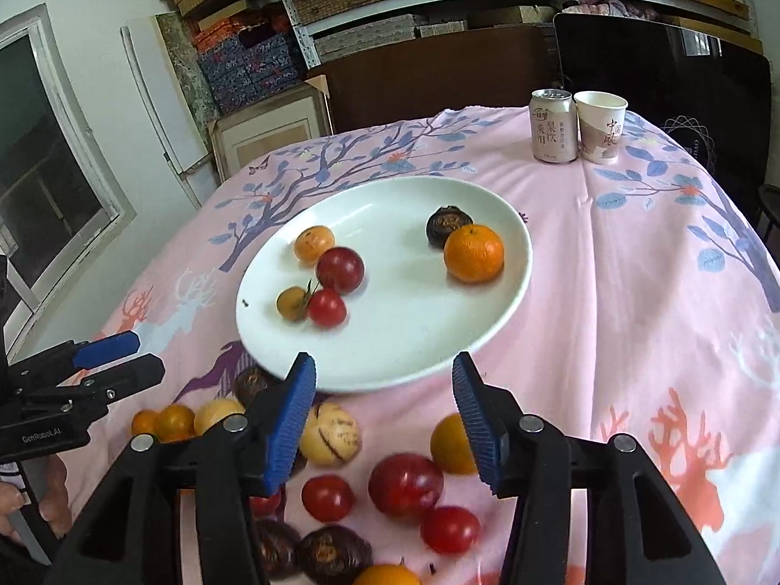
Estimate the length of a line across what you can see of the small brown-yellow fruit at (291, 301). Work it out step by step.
True span: about 3.1 cm
Edges: (288, 321), (295, 286)
Span in the image = sqrt((295 - 288)^2 + (321 - 286)^2) = 36 px
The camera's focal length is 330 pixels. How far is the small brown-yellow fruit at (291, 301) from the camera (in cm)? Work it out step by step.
Distance from the camera = focal length * true span / span in the image = 330 * 3.1 / 36 = 28.4 cm
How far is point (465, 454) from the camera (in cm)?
14.8
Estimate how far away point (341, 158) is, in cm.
56.5
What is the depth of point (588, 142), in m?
0.343
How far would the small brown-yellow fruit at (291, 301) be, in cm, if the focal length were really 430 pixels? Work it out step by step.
Distance from the camera = focal length * true span / span in the image = 430 * 3.1 / 36 = 37.0 cm
